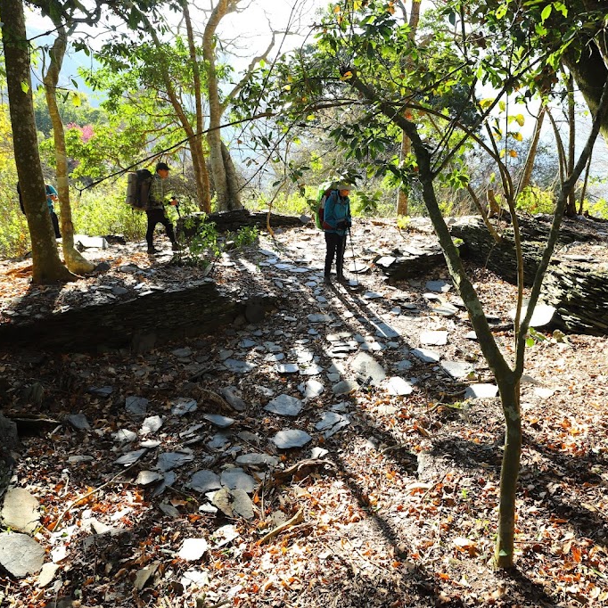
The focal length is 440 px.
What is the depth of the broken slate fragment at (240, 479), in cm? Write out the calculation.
Edges: (220, 475), (256, 483)
Physical span ≈ 38.1 cm
Apparent span = √((256 - 220)² + (483 - 475)²) = 37 px
Distance = focal length × physical span / apparent span = 440 × 38.1 / 37 = 453.1 cm
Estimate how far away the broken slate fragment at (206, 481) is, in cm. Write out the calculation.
Edges: (188, 485), (221, 485)
Physical span ≈ 34.0 cm
Apparent span = 221 - 188 = 33 px
Distance = focal length × physical span / apparent span = 440 × 34.0 / 33 = 453.3 cm
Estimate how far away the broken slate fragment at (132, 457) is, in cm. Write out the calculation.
Edges: (118, 464), (145, 448)
Physical span ≈ 34.7 cm
Apparent span = √((145 - 118)² + (464 - 448)²) = 31 px
Distance = focal length × physical span / apparent span = 440 × 34.7 / 31 = 492.5 cm
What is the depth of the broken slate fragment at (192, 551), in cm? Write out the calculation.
Edges: (178, 549), (207, 549)
Physical span ≈ 24.4 cm
Apparent span = 207 - 178 = 29 px
Distance = focal length × physical span / apparent span = 440 × 24.4 / 29 = 370.2 cm
